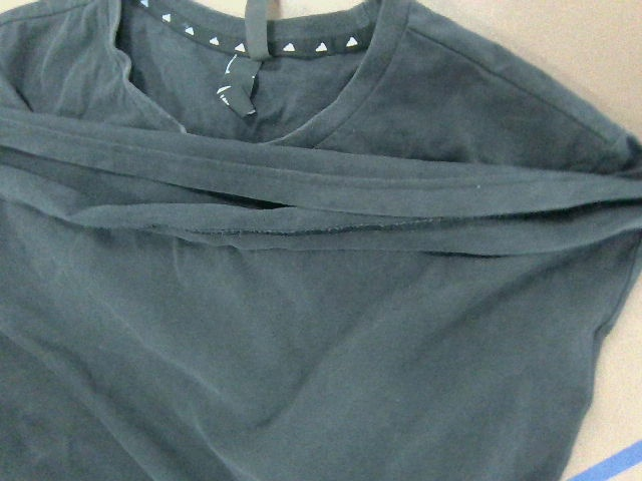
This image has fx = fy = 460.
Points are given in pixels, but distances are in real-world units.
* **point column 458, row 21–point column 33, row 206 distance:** 0.307 m
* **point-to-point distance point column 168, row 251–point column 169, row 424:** 0.122 m
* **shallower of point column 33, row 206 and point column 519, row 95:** point column 519, row 95
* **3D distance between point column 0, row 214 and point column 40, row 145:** 0.062 m
